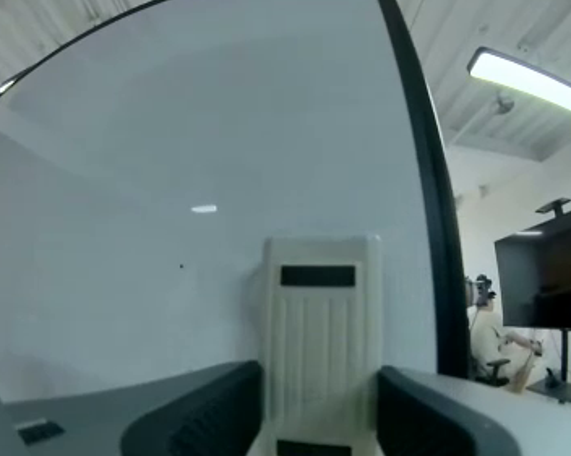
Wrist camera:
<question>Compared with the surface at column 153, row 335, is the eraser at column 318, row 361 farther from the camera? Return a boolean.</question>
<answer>False</answer>
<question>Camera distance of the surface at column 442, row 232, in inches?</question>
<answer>Around 5.1 inches.</answer>
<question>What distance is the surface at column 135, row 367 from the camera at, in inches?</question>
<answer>Around 5.7 inches.</answer>
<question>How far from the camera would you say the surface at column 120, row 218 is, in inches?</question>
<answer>Around 7.1 inches.</answer>
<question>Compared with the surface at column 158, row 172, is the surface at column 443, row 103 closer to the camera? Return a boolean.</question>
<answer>False</answer>
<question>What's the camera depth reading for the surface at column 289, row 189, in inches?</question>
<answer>Around 6.3 inches.</answer>
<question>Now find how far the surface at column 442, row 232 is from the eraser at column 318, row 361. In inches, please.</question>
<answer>Around 4.1 inches.</answer>
